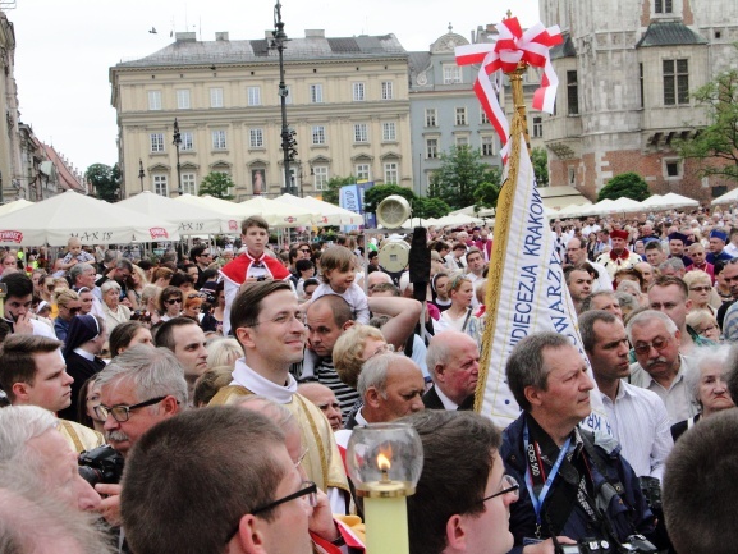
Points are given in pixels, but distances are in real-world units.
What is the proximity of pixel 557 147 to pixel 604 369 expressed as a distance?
7024 centimetres

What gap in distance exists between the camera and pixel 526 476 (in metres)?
4.17

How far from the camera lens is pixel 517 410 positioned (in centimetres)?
565

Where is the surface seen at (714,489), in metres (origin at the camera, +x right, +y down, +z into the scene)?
(0.76, 0.47, 2.43)

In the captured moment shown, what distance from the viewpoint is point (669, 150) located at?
7065 centimetres

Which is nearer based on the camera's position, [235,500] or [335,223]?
[235,500]

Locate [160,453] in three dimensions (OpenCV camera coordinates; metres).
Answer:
(-0.47, 0.40, 2.50)

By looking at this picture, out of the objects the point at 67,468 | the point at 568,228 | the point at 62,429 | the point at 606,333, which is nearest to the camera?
the point at 67,468

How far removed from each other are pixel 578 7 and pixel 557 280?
66.6 meters

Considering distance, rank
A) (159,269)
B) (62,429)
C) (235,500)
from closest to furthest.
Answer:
(235,500) < (62,429) < (159,269)

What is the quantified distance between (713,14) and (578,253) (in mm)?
61440

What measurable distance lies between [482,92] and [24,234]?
930cm

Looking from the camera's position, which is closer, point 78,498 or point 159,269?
point 78,498

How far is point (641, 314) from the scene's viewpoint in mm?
6569

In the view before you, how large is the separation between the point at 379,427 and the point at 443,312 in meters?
9.11

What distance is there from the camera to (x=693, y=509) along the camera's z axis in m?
2.46

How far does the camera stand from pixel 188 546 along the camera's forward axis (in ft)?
7.80

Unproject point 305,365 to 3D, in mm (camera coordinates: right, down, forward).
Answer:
(-403, 556, 6953)

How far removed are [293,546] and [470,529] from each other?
80cm

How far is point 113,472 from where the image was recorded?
3.78m

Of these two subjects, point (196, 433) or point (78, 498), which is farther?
point (78, 498)

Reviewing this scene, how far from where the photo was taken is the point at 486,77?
755cm

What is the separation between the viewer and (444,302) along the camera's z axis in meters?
12.0
